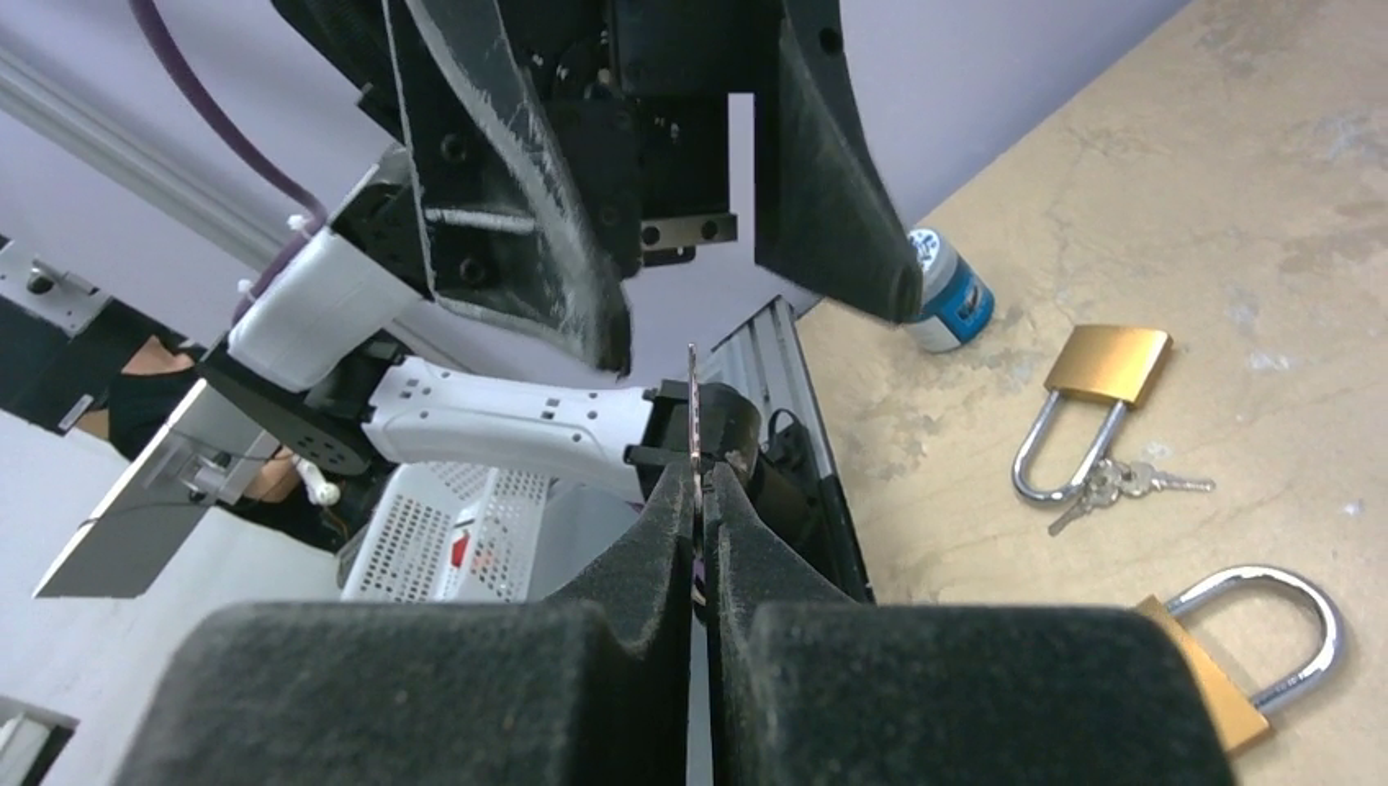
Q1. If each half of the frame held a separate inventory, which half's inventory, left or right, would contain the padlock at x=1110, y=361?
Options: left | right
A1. right

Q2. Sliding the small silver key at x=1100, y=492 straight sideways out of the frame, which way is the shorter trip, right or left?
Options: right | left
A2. right

